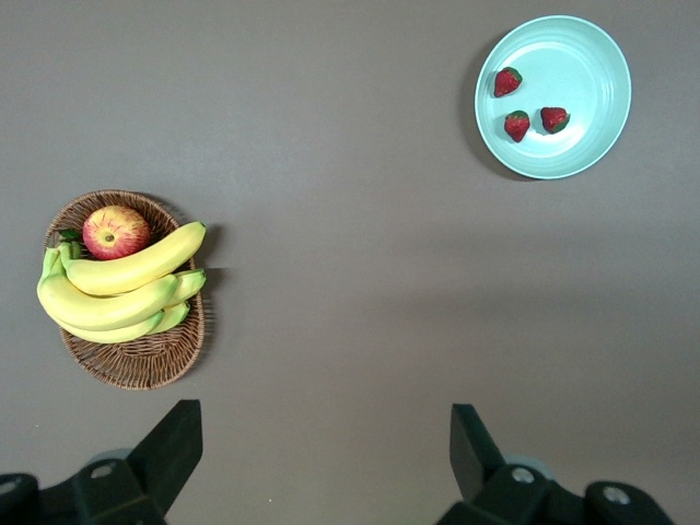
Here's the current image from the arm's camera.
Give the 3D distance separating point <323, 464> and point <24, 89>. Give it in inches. Roughly 26 in.
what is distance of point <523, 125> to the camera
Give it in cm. Point <523, 125> sits about 53 cm away.
